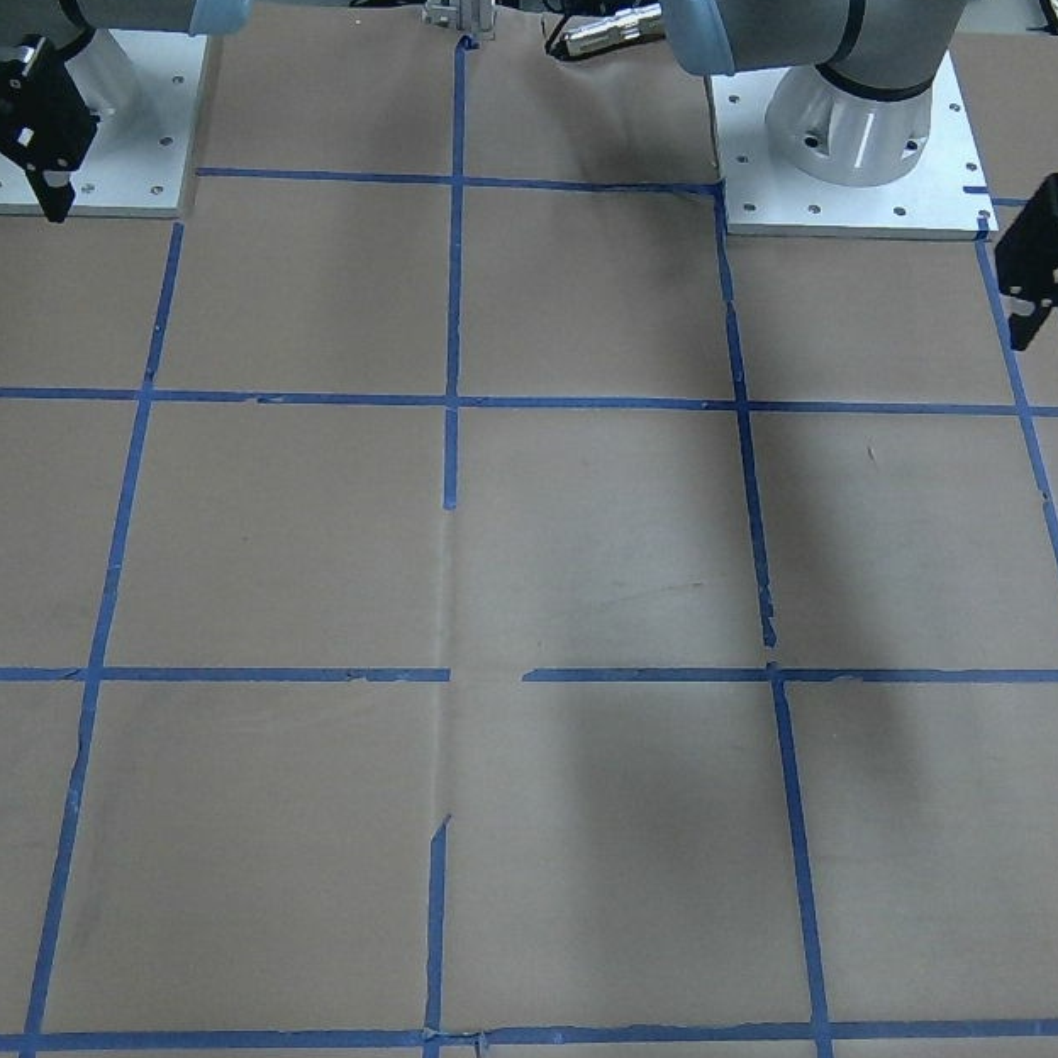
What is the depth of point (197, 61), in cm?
113.3
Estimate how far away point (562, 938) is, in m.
0.768
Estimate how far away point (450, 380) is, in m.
0.984
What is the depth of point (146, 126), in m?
1.085
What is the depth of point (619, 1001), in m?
0.747
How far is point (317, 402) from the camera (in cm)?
96.0
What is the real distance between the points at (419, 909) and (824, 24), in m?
0.735
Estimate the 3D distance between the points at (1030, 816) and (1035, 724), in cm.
7.0
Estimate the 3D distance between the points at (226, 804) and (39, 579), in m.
0.228
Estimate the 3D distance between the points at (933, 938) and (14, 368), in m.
0.814
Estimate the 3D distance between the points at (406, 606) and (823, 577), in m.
0.319
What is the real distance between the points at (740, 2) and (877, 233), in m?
0.268
